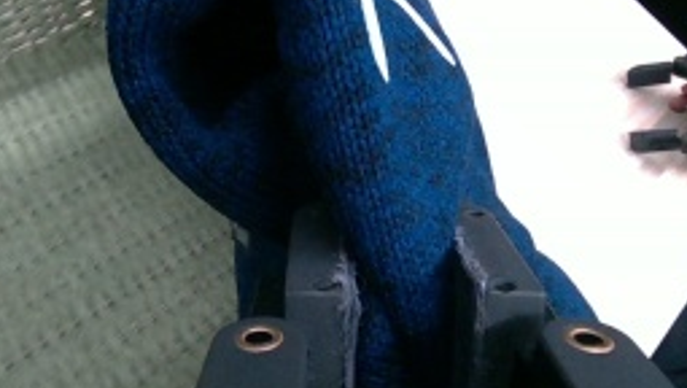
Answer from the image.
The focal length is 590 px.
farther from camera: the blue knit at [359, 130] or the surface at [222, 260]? surface at [222, 260]
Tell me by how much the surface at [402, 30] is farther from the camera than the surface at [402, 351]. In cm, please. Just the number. 3.8
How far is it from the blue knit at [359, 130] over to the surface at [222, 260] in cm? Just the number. 31.5
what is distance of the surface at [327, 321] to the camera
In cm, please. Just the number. 7.7
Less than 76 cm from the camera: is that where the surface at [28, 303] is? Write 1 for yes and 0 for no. 1
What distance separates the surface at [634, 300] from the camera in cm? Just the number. 48.5
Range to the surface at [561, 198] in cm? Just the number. 51.0
